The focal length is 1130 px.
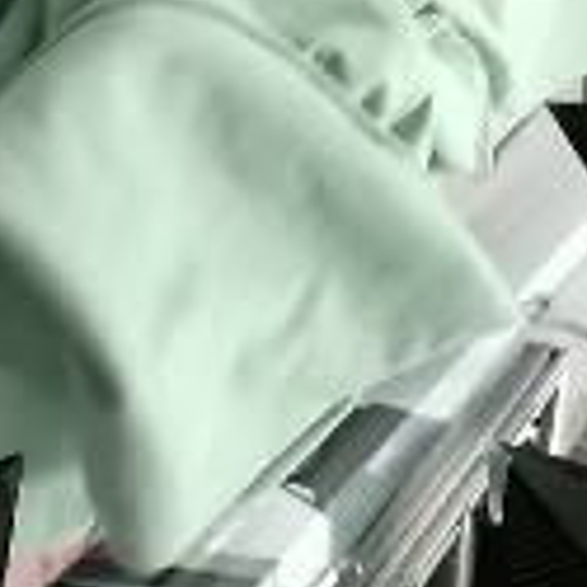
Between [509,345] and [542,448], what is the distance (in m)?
0.149

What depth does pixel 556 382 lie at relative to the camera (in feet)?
2.913

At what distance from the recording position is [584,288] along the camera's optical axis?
989 millimetres

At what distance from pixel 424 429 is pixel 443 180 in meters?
0.151

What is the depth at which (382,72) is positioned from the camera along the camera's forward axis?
32.5 cm

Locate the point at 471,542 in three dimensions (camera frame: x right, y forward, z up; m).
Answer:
(0.116, 0.734, -0.162)

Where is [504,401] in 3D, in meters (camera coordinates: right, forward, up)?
(0.150, 0.808, -0.077)

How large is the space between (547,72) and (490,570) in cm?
33.2

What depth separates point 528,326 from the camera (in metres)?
0.826

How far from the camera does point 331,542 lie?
560 millimetres

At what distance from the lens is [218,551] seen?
453 mm

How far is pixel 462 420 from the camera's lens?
2.403 ft

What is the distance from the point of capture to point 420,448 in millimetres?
662

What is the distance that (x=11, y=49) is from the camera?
254 mm

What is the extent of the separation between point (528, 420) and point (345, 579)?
10.49 inches

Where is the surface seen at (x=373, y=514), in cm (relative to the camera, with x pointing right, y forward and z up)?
(4.4, 61.5, -12.1)
